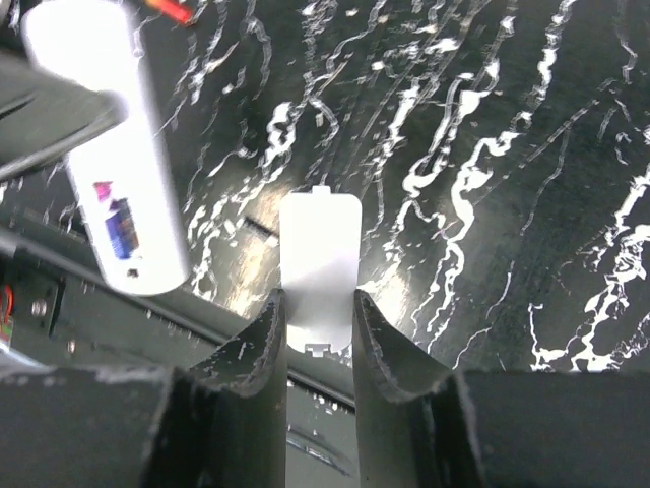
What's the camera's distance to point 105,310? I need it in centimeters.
Depth: 42.5 cm.
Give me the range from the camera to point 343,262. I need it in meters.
Maybe 0.136 m.
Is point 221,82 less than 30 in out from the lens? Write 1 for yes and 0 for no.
1
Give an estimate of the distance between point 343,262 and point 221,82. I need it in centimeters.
About 29.1 cm.
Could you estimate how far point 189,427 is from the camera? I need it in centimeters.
It's about 4.3 cm away.
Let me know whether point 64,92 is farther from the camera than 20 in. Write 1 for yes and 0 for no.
0
